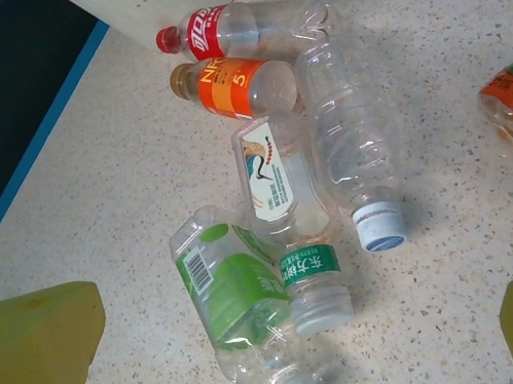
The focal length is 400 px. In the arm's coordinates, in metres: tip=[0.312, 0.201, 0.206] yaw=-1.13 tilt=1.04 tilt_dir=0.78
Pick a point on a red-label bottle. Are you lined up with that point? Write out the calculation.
Red-label bottle: pixel (221, 26)
Going straight down, the gripper lands at: (460, 340)
Error right in the image ≈ -0.159 m
Error up in the image ≈ 0.282 m
Image right, in the arm's axes = (cos(yaw), sin(yaw)) = (cos(-1.13), sin(-1.13)) = (0.427, -0.904)
Image up, in the arm's axes = (-sin(yaw), cos(yaw)) = (0.904, 0.427)
Move = error right × image right + error up × image up = -0.159 × (0.427, -0.904) + 0.282 × (0.904, 0.427) = (0.187, 0.264) m
Target = tip + move = (0.312, 0.201) + (0.187, 0.264) = (0.499, 0.465) m
Distance to move = √(0.187² + 0.264²) = 0.324 m
Lined up (within 0.02 m)? 0.324 ≥ 0.02, so no
